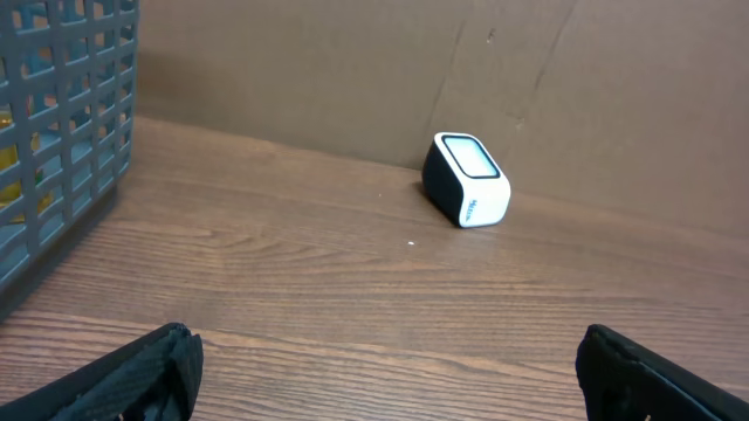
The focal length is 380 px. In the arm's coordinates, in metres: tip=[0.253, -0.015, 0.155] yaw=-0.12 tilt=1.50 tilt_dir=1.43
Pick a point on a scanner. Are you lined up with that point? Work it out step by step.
Scanner: pixel (466, 181)
Going straight down, the gripper lands: below the image
Gap right in the image ≈ 0.147 m
Gap up in the image ≈ 0.374 m
Image right, in the arm's axes = (cos(yaw), sin(yaw)) = (cos(-0.12), sin(-0.12)) = (0.993, -0.120)
Image up, in the arm's axes = (-sin(yaw), cos(yaw)) = (0.120, 0.993)
Move = gap right × image right + gap up × image up = 0.147 × (0.993, -0.120) + 0.374 × (0.120, 0.993) = (0.191, 0.354) m
Goal = tip + move = (0.253, -0.015) + (0.191, 0.354) = (0.444, 0.339) m
Length of the move = √(0.191² + 0.354²) = 0.402 m
Lined up (within 0.02 m)? 0.402 ≥ 0.02, so no
